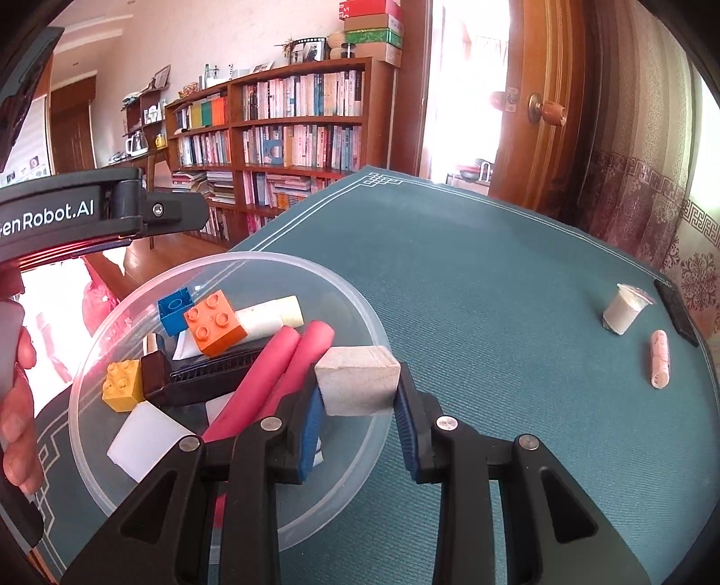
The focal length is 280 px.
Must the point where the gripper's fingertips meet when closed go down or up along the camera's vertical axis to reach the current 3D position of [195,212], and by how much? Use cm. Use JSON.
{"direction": "up", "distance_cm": 7.7}

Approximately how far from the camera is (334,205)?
15.18 inches

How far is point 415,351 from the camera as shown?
0.194 m

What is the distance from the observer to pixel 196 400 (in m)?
0.134

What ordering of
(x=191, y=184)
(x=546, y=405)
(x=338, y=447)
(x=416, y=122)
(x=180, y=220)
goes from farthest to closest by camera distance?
1. (x=191, y=184)
2. (x=416, y=122)
3. (x=546, y=405)
4. (x=338, y=447)
5. (x=180, y=220)

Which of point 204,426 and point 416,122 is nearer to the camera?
point 204,426

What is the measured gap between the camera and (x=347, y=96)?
0.912 m

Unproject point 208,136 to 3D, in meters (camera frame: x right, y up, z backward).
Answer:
(-0.914, 1.023, -1.326)

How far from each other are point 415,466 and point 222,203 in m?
1.777

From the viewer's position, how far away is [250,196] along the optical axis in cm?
143.2

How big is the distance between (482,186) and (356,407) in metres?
2.984

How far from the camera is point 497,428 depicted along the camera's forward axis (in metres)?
0.145

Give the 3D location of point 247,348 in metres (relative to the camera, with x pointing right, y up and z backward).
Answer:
(-0.073, -0.033, -0.177)

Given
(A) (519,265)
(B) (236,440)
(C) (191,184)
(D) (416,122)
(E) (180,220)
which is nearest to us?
(B) (236,440)

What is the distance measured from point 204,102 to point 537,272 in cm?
193.0

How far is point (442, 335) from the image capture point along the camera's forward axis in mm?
205

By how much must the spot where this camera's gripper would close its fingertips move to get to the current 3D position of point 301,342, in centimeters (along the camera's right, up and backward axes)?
(-2.8, 1.5, -1.0)

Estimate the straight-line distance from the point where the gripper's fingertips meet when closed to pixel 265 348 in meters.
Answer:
0.049

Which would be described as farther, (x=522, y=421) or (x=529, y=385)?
(x=529, y=385)

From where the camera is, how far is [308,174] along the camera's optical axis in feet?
3.755

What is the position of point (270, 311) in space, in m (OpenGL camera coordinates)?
(-0.058, -0.008, -0.183)

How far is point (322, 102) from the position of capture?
97.0 cm

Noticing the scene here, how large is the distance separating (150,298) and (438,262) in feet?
0.925

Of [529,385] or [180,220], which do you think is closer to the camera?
[180,220]

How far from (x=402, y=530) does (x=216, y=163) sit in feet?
6.049

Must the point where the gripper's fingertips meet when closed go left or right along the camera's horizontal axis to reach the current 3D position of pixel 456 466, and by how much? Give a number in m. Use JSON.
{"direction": "right", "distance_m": 0.024}

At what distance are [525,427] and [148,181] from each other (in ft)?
7.511
